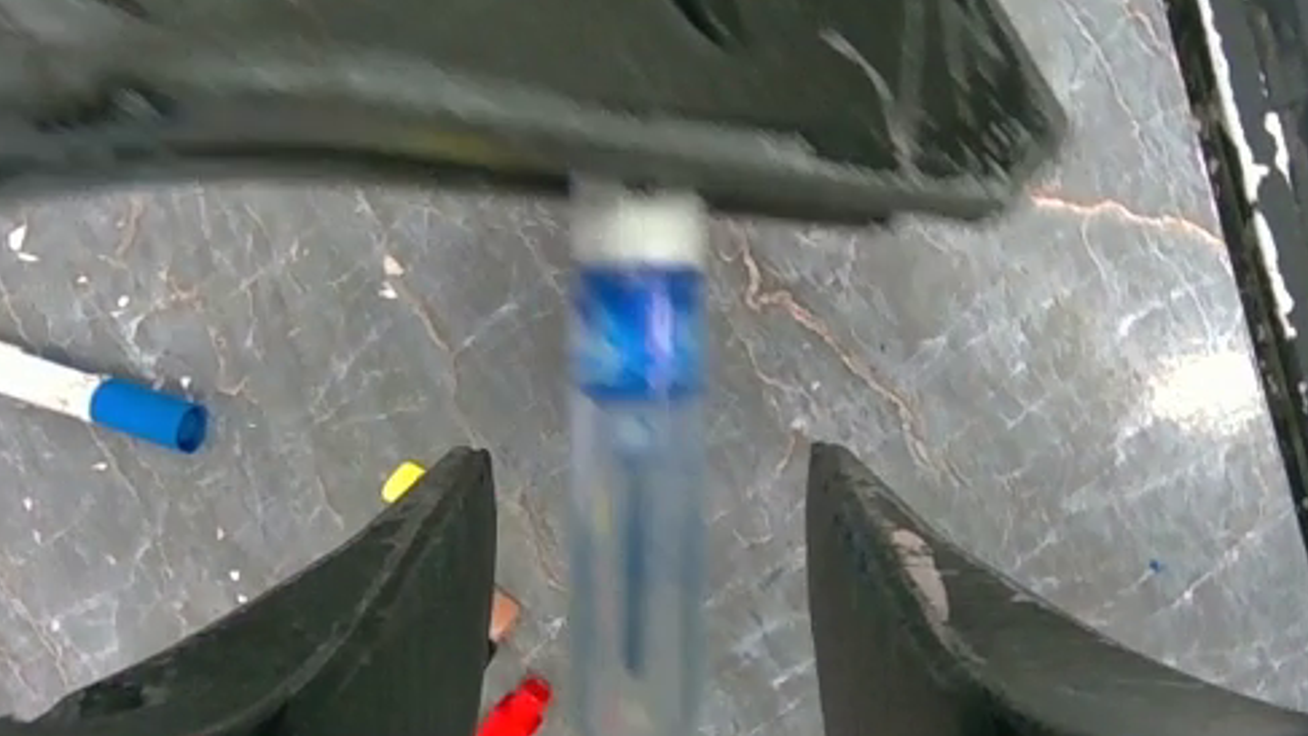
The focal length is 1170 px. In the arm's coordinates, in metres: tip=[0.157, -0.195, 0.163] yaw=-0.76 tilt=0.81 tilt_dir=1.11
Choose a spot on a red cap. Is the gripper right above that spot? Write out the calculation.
Red cap: at (514, 721)
Spot straight below the gripper: (834, 330)
Offset right in the picture ≈ -0.086 m
Offset up in the picture ≈ -0.112 m
Picture right, in the arm's axes = (cos(yaw), sin(yaw)) = (cos(-0.76), sin(-0.76)) = (0.725, -0.689)
Picture up, in the arm's axes = (-sin(yaw), cos(yaw)) = (0.689, 0.725)
Move = offset right × picture right + offset up × picture up = -0.086 × (0.725, -0.689) + (-0.112) × (0.689, 0.725) = (-0.140, -0.022) m
Target = tip + move = (0.157, -0.195) + (-0.140, -0.022) = (0.017, -0.217) m
Distance to move = √((-0.140)² + (-0.022)²) = 0.142 m
Lined up (within 0.02 m)? 0.142 ≥ 0.02, so no
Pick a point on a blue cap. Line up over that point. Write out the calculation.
Blue cap: at (143, 412)
Spot straight below the gripper: (834, 330)
Offset right in the picture ≈ -0.199 m
Offset up in the picture ≈ -0.028 m
Picture right, in the arm's axes = (cos(yaw), sin(yaw)) = (cos(-0.76), sin(-0.76)) = (0.725, -0.689)
Picture up, in the arm's axes = (-sin(yaw), cos(yaw)) = (0.689, 0.725)
Move = offset right × picture right + offset up × picture up = -0.199 × (0.725, -0.689) + (-0.028) × (0.689, 0.725) = (-0.164, 0.117) m
Target = tip + move = (0.157, -0.195) + (-0.164, 0.117) = (-0.007, -0.078) m
Distance to move = √((-0.164)² + 0.117²) = 0.201 m
Already lined up (within 0.02 m)? 0.201 ≥ 0.02, so no
